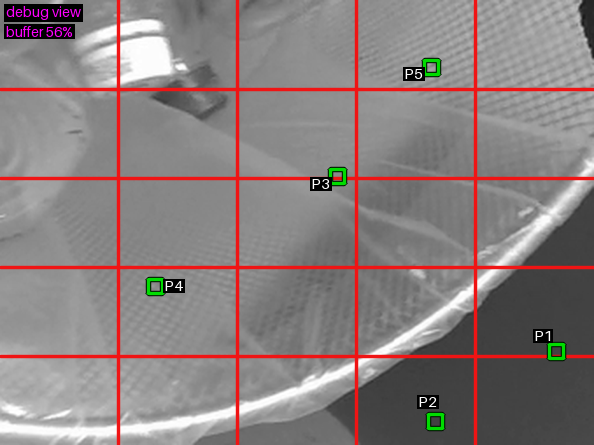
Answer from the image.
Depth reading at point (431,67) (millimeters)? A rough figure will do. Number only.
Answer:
255
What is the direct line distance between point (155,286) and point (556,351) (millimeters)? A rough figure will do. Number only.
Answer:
137
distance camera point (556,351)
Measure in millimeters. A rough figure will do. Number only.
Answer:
235
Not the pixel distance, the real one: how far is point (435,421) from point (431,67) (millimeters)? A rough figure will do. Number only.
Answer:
127
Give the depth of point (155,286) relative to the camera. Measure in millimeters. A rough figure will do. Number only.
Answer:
208
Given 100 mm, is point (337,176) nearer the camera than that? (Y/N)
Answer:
N
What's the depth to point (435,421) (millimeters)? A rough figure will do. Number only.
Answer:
247
